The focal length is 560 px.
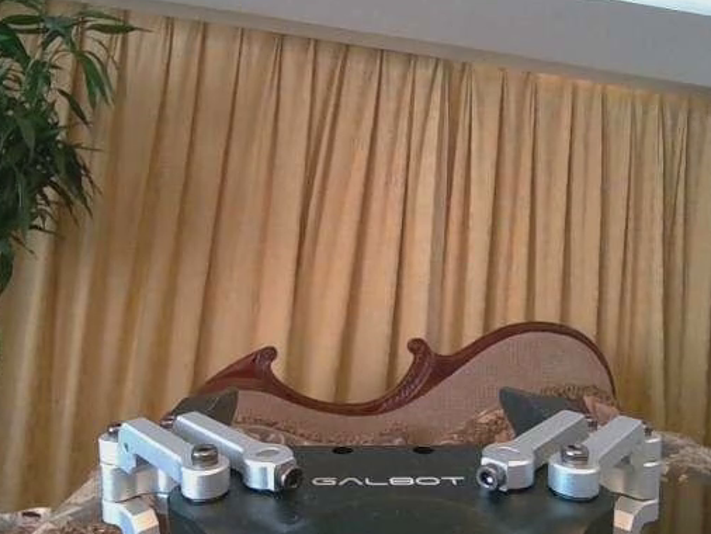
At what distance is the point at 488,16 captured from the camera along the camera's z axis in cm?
219.8

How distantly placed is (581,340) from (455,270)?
0.713 meters

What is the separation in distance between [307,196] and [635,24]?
150.2 centimetres

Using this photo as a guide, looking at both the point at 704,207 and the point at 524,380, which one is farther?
the point at 704,207

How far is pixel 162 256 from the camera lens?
96.58 inches

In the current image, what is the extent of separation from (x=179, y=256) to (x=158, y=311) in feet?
0.854

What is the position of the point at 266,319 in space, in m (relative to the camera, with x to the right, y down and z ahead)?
(-0.405, 0.239, 2.503)

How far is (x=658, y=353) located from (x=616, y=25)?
1565mm

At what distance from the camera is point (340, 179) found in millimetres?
2626

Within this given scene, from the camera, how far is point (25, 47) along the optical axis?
1976mm

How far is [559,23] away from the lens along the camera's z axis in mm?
2199

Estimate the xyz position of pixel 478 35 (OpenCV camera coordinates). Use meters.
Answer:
(0.522, -0.984, 2.366)

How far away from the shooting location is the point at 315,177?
8.509ft

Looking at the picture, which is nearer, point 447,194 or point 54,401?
point 54,401

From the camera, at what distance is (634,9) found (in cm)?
204.7

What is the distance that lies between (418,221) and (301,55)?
963 millimetres

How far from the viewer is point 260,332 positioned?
2502 millimetres

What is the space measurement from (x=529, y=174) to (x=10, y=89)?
2.307 metres

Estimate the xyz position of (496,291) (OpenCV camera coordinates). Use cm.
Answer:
(68.9, 12.1, 272.6)

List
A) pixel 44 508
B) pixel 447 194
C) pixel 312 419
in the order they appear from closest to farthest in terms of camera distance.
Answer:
pixel 312 419 < pixel 44 508 < pixel 447 194

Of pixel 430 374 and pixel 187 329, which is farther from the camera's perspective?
pixel 187 329

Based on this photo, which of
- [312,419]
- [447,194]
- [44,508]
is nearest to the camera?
[312,419]

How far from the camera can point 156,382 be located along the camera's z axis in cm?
242.2
